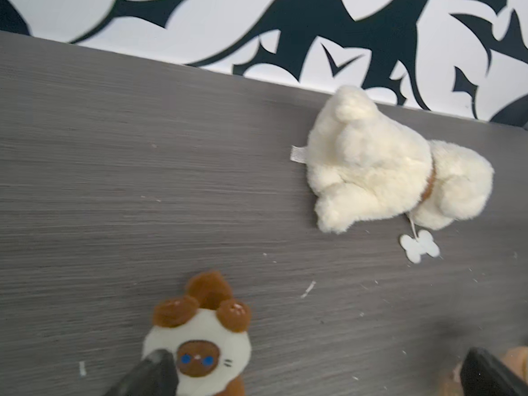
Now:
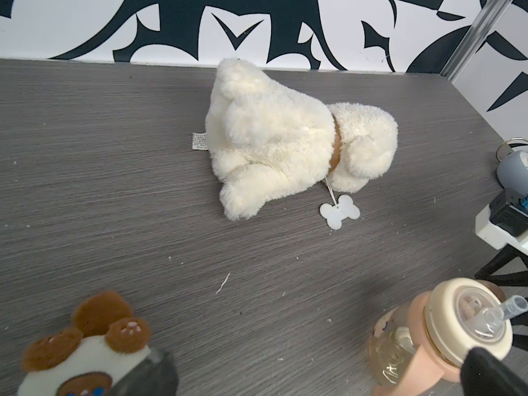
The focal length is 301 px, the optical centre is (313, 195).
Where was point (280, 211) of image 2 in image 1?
[363, 233]
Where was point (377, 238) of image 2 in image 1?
[455, 281]
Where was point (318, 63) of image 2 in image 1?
[404, 99]
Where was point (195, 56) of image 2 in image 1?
[297, 78]
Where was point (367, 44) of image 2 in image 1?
[456, 88]
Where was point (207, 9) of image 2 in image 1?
[318, 39]
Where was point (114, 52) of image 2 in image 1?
[235, 66]
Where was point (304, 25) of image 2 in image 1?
[399, 63]
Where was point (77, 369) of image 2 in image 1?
[194, 335]
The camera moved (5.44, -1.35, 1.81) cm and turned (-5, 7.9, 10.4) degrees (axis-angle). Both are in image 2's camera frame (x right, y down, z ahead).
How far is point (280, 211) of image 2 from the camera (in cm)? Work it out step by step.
Same point in image 1: (363, 233)
Lens distortion: small
Corrected for the turn = (363, 233) rotated by (5, -7.9, -10.4) degrees = (325, 201)
Parallax in x = 325 - 280 = 45 px
Pixels from centre = 325 - 313 = 12 px
Depth = (focal length * move right - pixels from centre * move ahead) / parallax = (301 * 5.44 - 12 * 1.81) / 45 = (1637.44 - 21.72) / 45 = 1615.72 / 45 = 35.9 cm
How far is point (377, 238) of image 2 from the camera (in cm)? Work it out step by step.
Same point in image 1: (455, 281)
Lens distortion: small
Corrected for the turn = (455, 281) rotated by (5, -7.9, -10.4) degrees = (415, 228)
Parallax in x = 415 - 377 = 38 px
Pixels from centre = 415 - 313 = 102 px
Depth = (focal length * move right - pixels from centre * move ahead) / parallax = (301 * 5.44 - 102 * 1.81) / 38 = (1637.44 - 184.62) / 38 = 1452.82 / 38 = 38.2 cm
